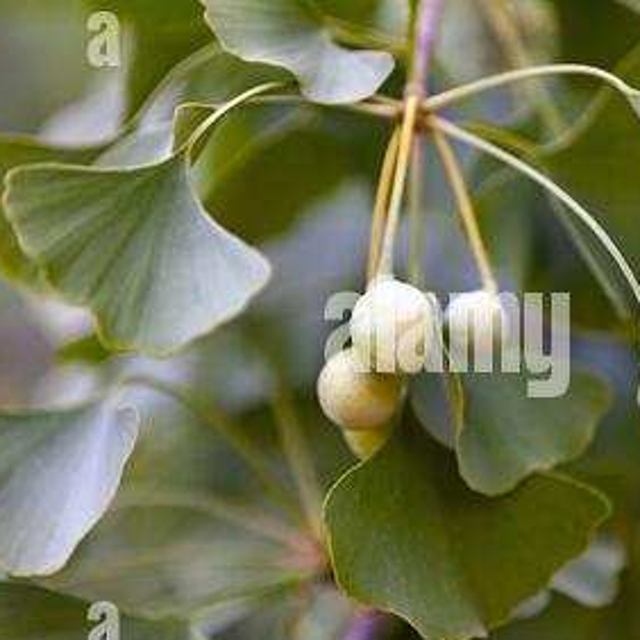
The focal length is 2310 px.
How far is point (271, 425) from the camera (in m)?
0.771
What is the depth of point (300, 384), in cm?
75.0
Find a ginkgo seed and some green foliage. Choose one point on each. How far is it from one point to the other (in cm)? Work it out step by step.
Ginkgo seed: pixel (393, 325), depth ≈ 50.8 cm
Green foliage: pixel (450, 539), depth ≈ 54.8 cm
Gap in the image plane ≈ 5.2 cm
Depth gap = 54.8 - 50.8 = 4.0 cm
Distance = √(gap in the image plane² + depth gap²) = √(5.2² + 4.0²) = 6.6 cm
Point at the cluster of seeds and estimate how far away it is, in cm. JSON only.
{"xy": [398, 352], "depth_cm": 51.1}
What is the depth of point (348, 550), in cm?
52.3
